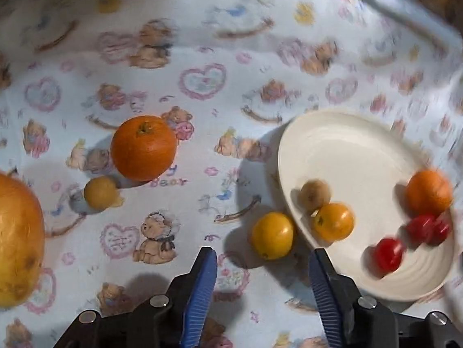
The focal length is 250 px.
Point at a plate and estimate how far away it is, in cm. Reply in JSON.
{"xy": [365, 164], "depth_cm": 23.5}
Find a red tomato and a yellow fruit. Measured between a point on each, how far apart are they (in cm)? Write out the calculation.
Red tomato: at (388, 252), depth ≈ 16.4 cm
Yellow fruit: at (272, 234), depth ≈ 14.9 cm
Difference across the image ≈ 8.9 cm
Depth difference = 16.4 − 14.9 = 1.5 cm
Distance = √(difference across the image² + depth difference²) = √(8.9² + 1.5²) = 9.0 cm
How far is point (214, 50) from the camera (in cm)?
15.6
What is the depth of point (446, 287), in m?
0.183
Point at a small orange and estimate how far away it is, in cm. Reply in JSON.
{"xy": [428, 191], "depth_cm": 19.5}
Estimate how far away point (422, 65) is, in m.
0.211
